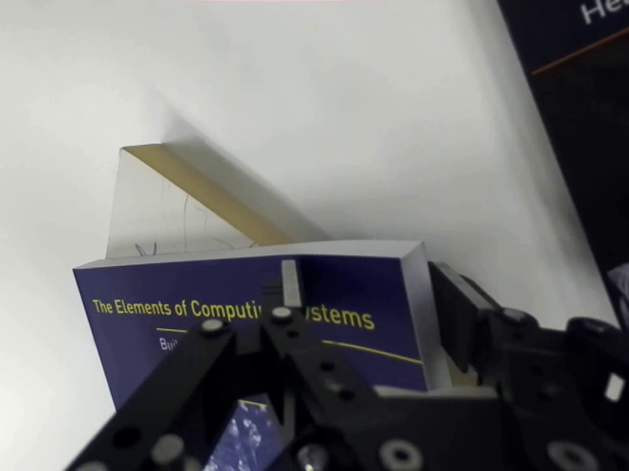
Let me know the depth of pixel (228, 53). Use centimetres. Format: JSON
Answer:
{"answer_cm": 20.2}
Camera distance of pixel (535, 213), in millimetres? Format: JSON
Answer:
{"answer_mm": 153}
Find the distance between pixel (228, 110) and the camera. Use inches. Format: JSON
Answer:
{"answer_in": 8.3}
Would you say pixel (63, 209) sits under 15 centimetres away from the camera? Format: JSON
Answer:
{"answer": false}
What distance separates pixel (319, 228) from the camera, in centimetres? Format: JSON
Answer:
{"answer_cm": 19.8}
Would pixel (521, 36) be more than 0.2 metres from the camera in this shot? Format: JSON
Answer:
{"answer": false}
